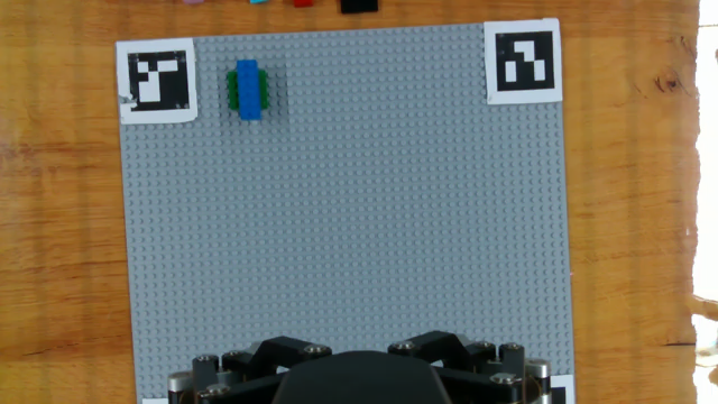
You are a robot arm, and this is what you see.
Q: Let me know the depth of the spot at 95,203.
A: ~44.1 cm
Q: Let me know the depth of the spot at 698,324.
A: ~44.7 cm
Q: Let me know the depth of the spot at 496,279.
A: ~44.5 cm
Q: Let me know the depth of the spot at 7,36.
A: ~43.7 cm
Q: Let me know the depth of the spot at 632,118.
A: ~44.4 cm
